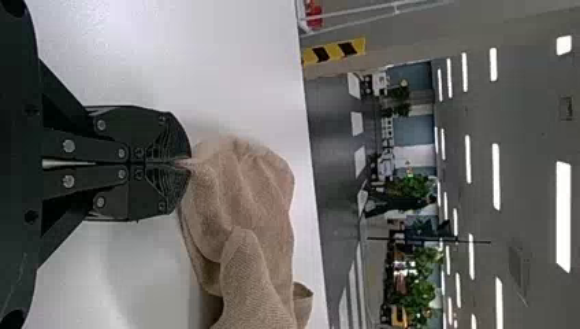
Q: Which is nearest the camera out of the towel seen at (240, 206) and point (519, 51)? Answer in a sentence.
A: The towel seen at (240, 206) is nearer the lens.
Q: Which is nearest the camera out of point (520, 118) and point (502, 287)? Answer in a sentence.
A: Point (520, 118) is nearer the lens.
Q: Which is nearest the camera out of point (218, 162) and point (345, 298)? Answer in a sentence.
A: Point (218, 162) is nearer the lens.
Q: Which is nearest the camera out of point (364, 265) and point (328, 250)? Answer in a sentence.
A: Point (328, 250) is nearer the lens.
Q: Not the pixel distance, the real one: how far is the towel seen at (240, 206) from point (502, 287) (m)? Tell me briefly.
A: Close to 6.95 meters.
